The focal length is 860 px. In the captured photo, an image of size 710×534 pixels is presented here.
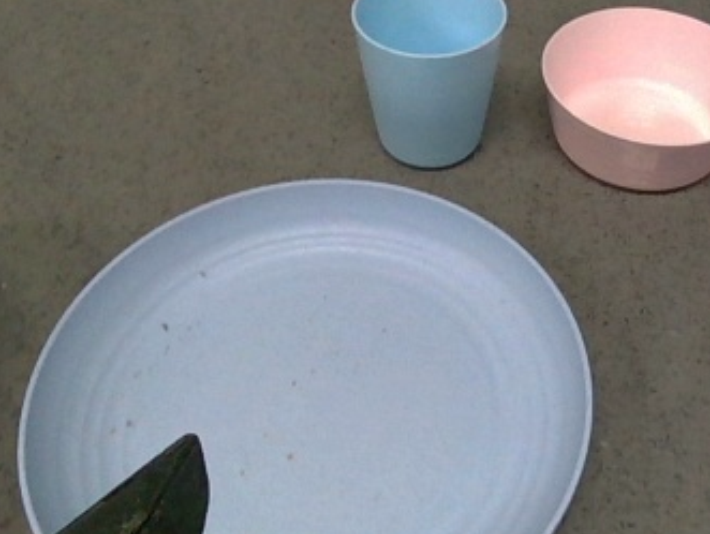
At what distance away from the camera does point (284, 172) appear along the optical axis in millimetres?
471

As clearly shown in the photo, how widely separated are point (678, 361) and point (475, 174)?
15.2cm

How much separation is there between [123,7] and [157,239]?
0.25m

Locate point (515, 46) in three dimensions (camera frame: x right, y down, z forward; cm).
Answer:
(10.3, -14.1, 53.7)

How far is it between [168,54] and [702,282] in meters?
0.35

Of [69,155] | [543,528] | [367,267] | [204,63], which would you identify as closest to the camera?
[543,528]

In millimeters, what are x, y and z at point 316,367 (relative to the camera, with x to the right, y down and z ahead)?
(-16, 44, 377)

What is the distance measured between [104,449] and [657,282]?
0.26 meters

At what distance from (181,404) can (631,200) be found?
24.7 centimetres

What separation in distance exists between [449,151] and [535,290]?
0.11 meters

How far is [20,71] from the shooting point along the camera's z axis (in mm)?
544

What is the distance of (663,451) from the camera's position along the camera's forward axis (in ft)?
1.13

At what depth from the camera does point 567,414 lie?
33.7cm

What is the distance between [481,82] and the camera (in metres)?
0.42

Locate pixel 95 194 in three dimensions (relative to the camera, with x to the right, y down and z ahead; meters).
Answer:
(-0.135, -0.038, 0.470)

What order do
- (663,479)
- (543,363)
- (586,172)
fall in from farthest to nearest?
(586,172) > (543,363) > (663,479)

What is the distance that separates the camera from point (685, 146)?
0.40 metres

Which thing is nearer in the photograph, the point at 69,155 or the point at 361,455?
the point at 361,455

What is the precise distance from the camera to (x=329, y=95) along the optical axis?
0.51 m

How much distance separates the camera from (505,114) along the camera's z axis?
491 millimetres

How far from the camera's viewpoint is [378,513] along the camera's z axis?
33.2 centimetres

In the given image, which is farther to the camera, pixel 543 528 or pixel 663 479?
pixel 663 479

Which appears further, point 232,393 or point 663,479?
point 232,393
